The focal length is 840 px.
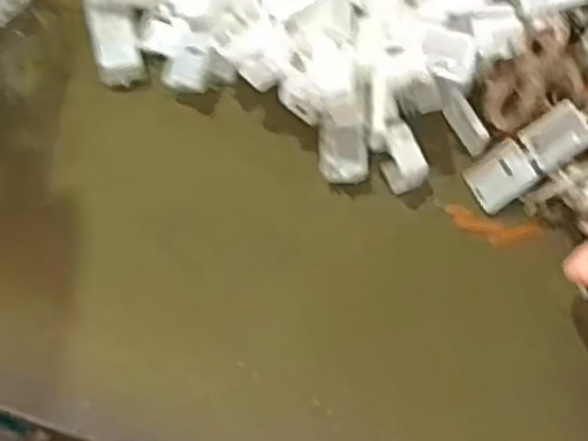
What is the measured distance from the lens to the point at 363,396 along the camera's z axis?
1.128ft

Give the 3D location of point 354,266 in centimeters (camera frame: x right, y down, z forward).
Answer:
(2.6, 1.9, 36.0)

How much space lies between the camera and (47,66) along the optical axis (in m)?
0.393

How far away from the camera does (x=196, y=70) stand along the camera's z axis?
37.4 cm

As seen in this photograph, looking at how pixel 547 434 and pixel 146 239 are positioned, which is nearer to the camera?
pixel 547 434

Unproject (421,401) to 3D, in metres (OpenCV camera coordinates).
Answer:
(0.052, 0.074, 0.344)

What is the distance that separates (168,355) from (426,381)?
0.353 ft

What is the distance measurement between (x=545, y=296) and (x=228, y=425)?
141mm

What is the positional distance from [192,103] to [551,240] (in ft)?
0.556

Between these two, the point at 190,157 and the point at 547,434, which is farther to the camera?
the point at 190,157

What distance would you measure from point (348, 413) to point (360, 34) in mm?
158

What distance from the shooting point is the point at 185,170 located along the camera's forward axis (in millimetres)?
379

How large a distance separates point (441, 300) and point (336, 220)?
2.22 inches

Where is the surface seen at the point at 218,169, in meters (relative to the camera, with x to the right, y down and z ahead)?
(-0.033, -0.023, 0.378)

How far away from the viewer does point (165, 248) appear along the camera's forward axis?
1.210 ft

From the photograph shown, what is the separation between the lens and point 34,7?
40.0cm

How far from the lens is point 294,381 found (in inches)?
13.68

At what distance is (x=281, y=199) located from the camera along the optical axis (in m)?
0.370

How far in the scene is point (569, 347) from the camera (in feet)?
1.126

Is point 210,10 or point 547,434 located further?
point 210,10

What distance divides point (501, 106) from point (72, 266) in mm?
196
